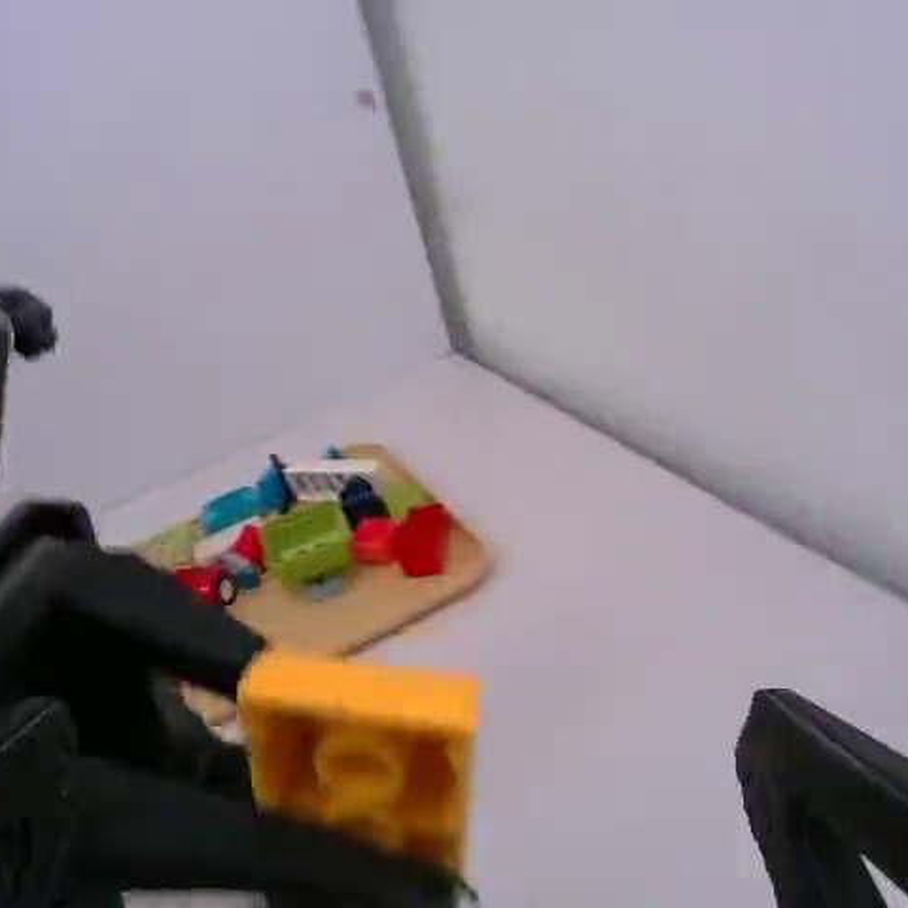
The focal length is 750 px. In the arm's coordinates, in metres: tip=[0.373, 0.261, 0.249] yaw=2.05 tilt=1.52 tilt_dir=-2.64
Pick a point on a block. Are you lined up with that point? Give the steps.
Block: pixel (362, 759)
Spot straight below the gripper: (430, 784)
Gap right in the picture ≈ -0.010 m
Gap up in the picture ≈ 0.005 m
Picture right, in the arm's axes = (cos(yaw), sin(yaw)) = (cos(2.05), sin(2.05)) = (-0.461, 0.887)
Picture up, in the arm's axes = (-sin(yaw), cos(yaw)) = (-0.887, -0.461)
Move = gap right × picture right + gap up × picture up = -0.010 × (-0.461, 0.887) + 0.005 × (-0.887, -0.461) = (0.000, -0.011) m
Target = tip + move = (0.373, 0.261) + (0.000, -0.011) = (0.373, 0.250) m
Length of the move = √(0.000² + (-0.011)²) = 0.011 m
Lined up (within 0.02 m)? 0.011 < 0.02, so yes
